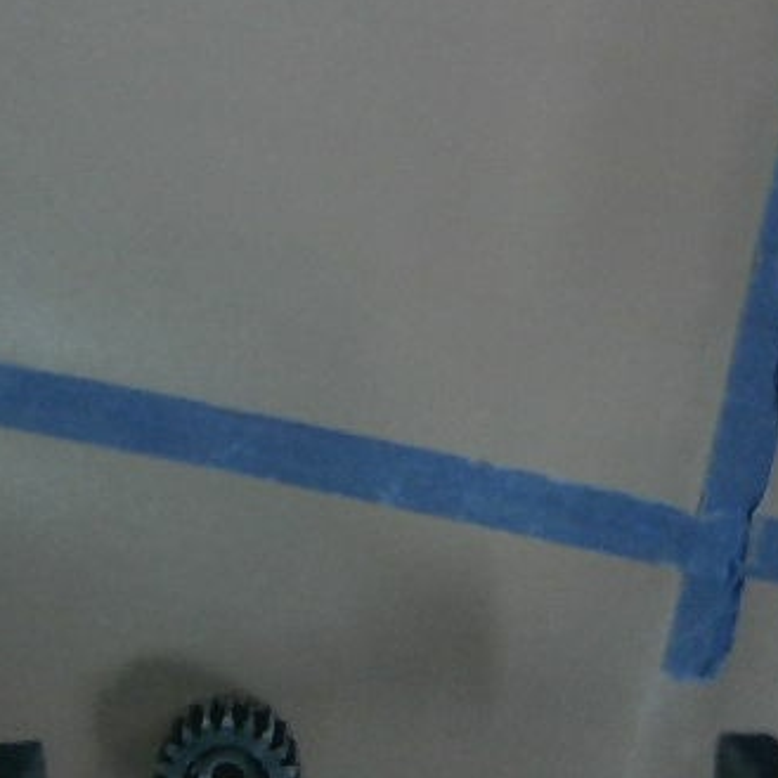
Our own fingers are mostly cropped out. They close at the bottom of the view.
sideways move to the toothed gear located at [225, 767]:
left 2.2 centimetres
forward gap from fingertips along the tool axis to the toothed gear located at [225, 767]:
0.8 centimetres
